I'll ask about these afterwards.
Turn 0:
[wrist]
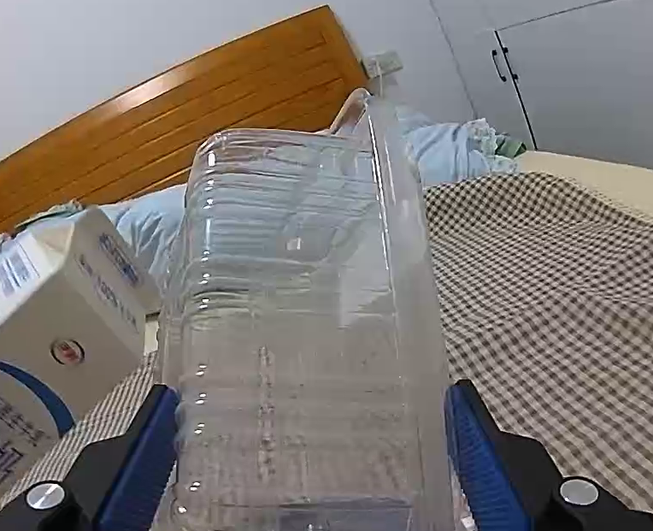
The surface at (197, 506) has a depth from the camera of 10 centimetres.
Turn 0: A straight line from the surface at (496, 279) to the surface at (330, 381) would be 59 centimetres long.
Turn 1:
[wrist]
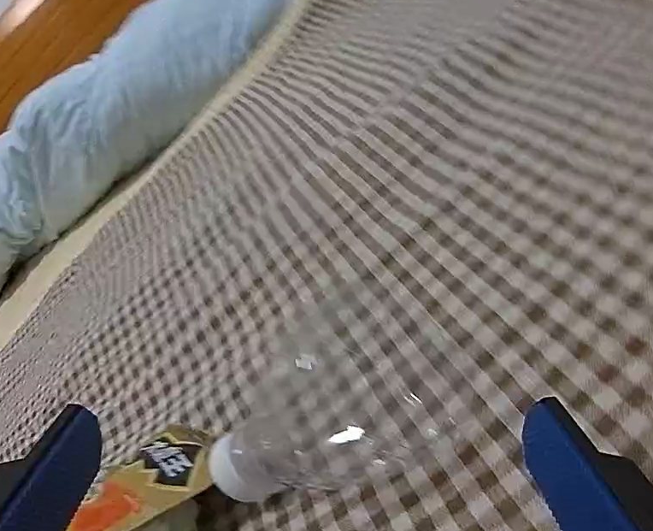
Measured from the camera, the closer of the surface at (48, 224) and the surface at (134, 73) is the surface at (134, 73).
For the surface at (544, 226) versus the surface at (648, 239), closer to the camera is the surface at (648, 239).
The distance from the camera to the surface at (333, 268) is 29 centimetres.
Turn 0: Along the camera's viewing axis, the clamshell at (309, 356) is 12 centimetres out.
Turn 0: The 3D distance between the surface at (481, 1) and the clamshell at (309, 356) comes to 198 centimetres.
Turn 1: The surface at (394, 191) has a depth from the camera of 29 centimetres.
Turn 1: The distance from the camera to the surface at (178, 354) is 34 centimetres.
